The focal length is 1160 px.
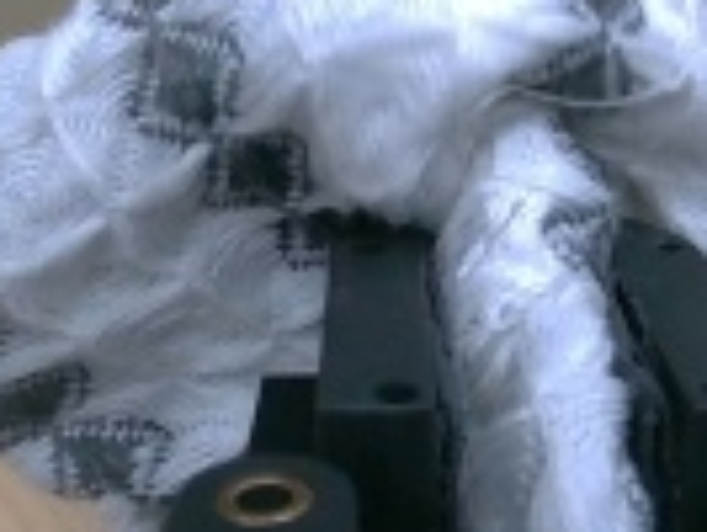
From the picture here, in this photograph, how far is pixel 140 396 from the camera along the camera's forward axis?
0.329ft

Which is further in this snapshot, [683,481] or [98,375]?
[98,375]

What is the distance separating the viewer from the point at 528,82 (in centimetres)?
9.0

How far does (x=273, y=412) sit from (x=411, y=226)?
20 mm

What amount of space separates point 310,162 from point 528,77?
0.018 metres

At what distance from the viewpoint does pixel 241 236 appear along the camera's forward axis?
94mm

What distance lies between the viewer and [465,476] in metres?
0.083

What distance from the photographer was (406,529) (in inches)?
3.00

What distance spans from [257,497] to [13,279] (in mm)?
33

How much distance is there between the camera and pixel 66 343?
0.096 m

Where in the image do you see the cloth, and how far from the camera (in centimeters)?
[534,93], 9.1 centimeters

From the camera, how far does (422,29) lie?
0.282 feet

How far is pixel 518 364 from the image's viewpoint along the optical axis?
0.083 metres

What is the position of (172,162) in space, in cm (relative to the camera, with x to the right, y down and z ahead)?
(-1.4, -0.8, 8.9)

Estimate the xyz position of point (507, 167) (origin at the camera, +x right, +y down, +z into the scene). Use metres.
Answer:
(0.012, -0.008, 0.091)
